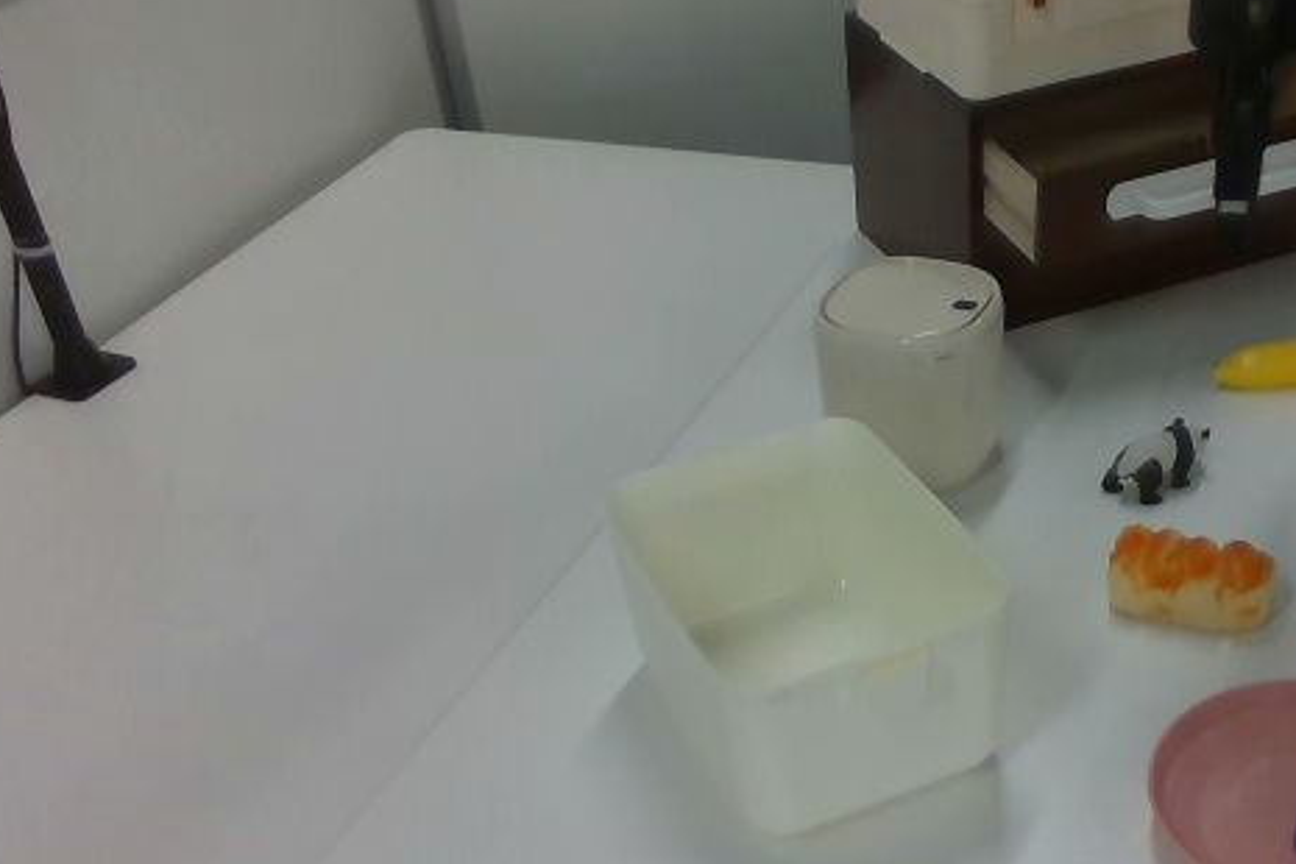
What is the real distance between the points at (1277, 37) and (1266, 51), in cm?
1.0
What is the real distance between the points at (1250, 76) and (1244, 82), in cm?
0.5
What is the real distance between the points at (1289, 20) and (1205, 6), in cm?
4.9
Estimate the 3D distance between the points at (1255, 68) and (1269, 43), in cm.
1.7
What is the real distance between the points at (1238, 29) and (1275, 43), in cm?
2.4
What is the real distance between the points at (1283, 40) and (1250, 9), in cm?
2.9
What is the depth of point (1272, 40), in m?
1.001
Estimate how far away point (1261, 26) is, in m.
0.995
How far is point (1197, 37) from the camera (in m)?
1.023
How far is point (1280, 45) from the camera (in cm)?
100.4
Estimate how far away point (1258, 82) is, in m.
1.019
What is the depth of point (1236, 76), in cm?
101.8
